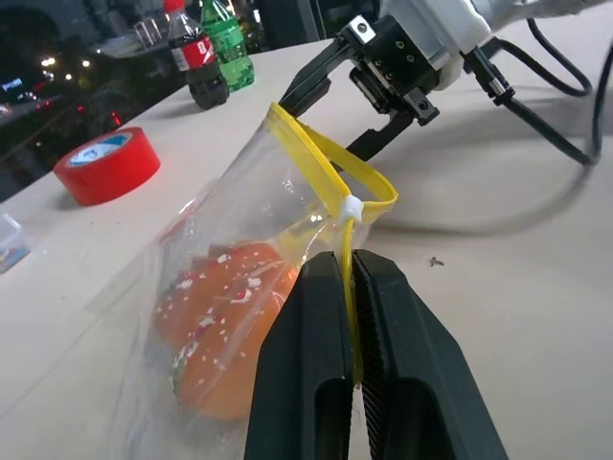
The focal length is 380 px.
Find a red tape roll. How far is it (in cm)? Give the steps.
Pixel: (106, 166)
Edge pixels: (67, 189), (150, 144)
Apparent span = sqrt((150 - 67)**2 + (189 - 144)**2) = 94 px
Real span ~ 10.4 cm
Depth = focal length * real span / apparent span = 380 * 10.4 / 94 = 42.0 cm
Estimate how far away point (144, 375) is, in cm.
20.2
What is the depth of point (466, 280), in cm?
18.8
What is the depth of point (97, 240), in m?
0.352
